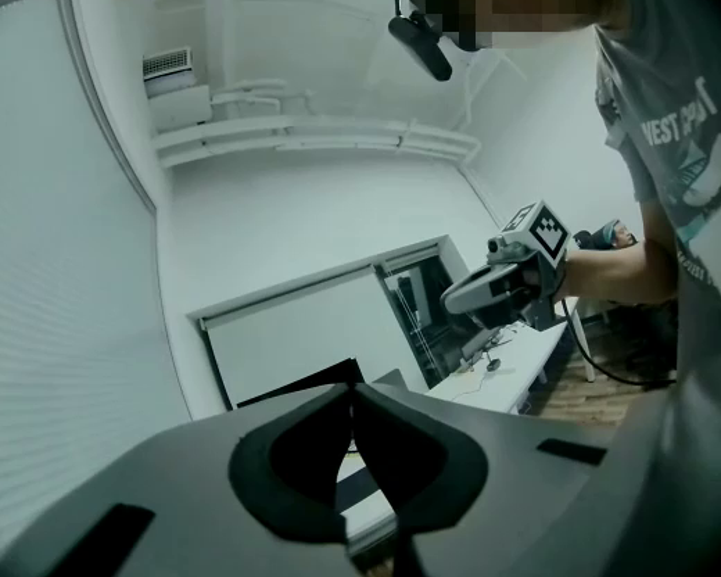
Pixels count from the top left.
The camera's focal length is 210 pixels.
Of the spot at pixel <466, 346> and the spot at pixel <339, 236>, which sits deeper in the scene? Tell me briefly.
It's the spot at pixel <339, 236>.

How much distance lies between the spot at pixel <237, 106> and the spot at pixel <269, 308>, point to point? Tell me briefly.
About 1.42 m apart.

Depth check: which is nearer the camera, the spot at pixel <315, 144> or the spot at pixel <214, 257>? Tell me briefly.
The spot at pixel <214, 257> is nearer.

